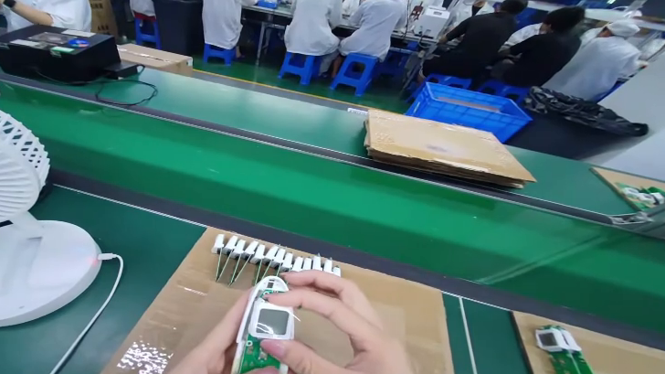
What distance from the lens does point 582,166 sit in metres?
1.20

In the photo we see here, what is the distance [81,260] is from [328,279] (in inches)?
12.55

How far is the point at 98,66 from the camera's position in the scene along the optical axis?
739 mm

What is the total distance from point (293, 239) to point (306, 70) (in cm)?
333.4

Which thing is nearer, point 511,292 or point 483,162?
point 511,292

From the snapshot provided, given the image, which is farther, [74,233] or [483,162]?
[483,162]

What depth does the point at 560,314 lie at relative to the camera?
49.0cm

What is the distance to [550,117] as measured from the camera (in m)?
1.95

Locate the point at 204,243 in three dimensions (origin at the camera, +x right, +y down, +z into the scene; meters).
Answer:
(-0.187, 0.109, 0.386)

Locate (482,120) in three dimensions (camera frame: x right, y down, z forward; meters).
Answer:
(0.849, -0.513, 1.950)

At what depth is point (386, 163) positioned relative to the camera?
2.470 feet

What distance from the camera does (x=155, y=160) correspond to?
53.1 centimetres

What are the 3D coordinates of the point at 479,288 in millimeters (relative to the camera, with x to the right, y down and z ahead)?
(219, 208, 496)

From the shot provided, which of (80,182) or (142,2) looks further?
(142,2)

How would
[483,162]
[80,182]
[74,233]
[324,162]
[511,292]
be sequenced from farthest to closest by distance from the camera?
[483,162]
[324,162]
[511,292]
[80,182]
[74,233]

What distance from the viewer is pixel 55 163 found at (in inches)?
17.67

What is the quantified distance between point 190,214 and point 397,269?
34.5cm

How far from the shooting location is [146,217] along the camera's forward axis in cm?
39.8

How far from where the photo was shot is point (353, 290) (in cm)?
21.9

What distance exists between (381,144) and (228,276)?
521mm

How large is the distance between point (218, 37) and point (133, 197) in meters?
3.72

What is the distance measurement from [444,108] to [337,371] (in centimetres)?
197.4

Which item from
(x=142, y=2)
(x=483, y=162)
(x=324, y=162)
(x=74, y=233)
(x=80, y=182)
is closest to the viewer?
(x=74, y=233)
